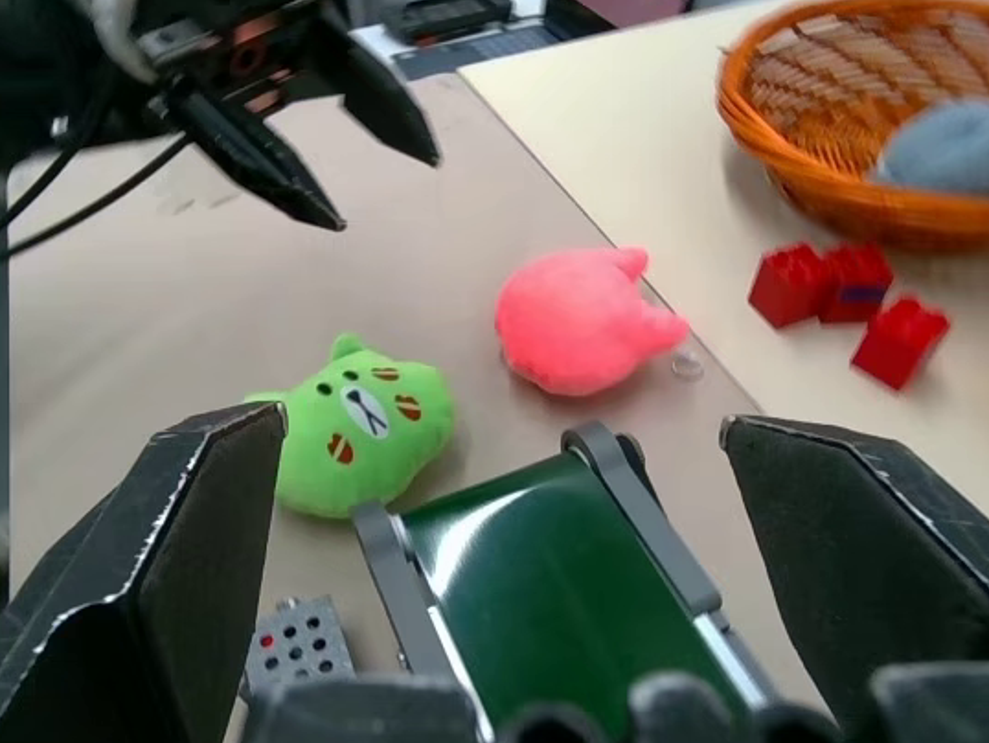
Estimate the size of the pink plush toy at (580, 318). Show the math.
Actual size ≈ 8.0 cm
Edges: (506, 362), (635, 287)
Size in the image = sqrt((635 - 506)^2 + (362 - 287)^2) = 149 px
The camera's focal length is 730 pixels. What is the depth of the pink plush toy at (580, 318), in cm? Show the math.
Distance from the camera = focal length * actual size / size in the image = 730 * 8.0 / 149 = 39.2 cm
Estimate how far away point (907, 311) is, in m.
0.385
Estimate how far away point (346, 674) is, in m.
0.279
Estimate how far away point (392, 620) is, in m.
0.251
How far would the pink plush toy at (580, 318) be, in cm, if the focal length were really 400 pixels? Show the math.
Distance from the camera = focal length * actual size / size in the image = 400 * 8.0 / 149 = 21.5 cm
